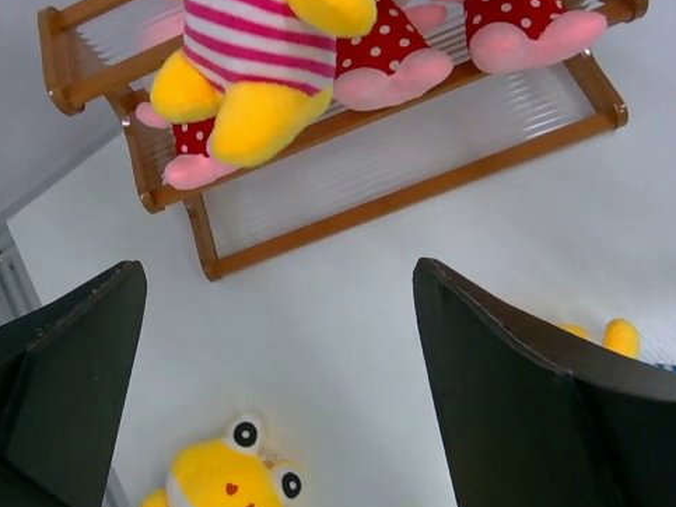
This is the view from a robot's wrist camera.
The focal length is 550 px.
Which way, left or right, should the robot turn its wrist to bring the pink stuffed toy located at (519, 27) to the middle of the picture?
right
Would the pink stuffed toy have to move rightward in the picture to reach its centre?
no
